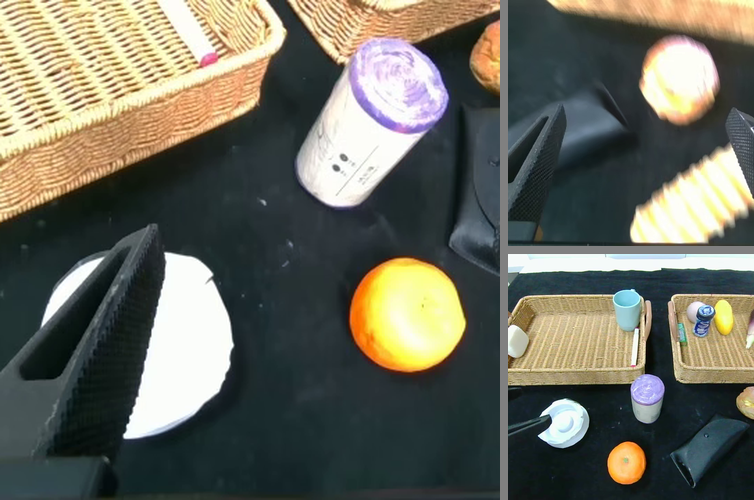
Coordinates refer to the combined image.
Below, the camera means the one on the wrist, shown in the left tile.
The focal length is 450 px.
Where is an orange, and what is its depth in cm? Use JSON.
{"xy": [407, 312], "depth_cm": 27.9}
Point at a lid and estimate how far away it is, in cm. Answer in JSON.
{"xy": [183, 346], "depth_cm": 24.8}
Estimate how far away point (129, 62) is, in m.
0.326
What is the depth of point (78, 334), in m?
0.088
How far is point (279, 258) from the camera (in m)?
0.318
